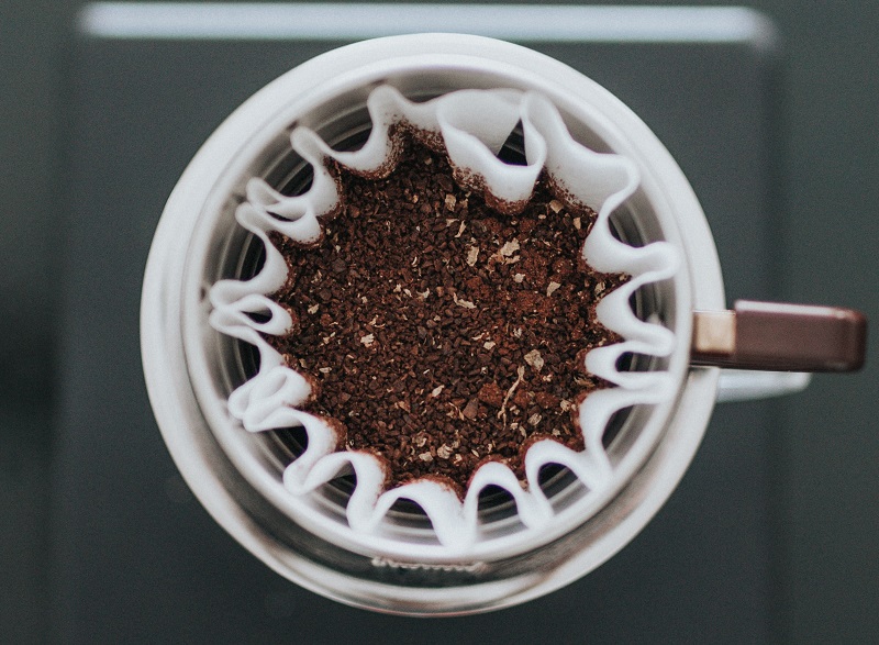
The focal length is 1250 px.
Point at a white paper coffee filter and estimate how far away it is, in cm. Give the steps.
Position in the image: (500, 185)
Endpoints: (312, 495), (559, 115)
Span in pixels = sqrt((559 - 312)^2 + (495 - 115)^2) = 453 px
Real span: about 9.5 cm
Distance from the camera = focal length * real span / span in pixels = 1250 * 9.5 / 453 = 26.2 cm
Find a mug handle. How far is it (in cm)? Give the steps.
Position in the image: (776, 346)
Endpoints: (690, 353), (866, 340)
Span in pixels = sqrt((866 - 690)^2 + (353 - 340)^2) = 176 px
Real span: about 3.3 cm
Distance from the camera = focal length * real span / span in pixels = 1250 * 3.3 / 176 = 23.4 cm
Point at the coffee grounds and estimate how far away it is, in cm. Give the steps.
Position in the image: (444, 321)
Endpoints: (273, 235), (579, 400)
Span in pixels = sqrt((579 - 273)^2 + (400 - 235)^2) = 348 px
Real span: about 7.9 cm
Distance from the camera = focal length * real span / span in pixels = 1250 * 7.9 / 348 = 28.4 cm
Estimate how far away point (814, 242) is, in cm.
34.5
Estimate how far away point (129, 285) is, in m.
0.306
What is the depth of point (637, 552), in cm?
31.2
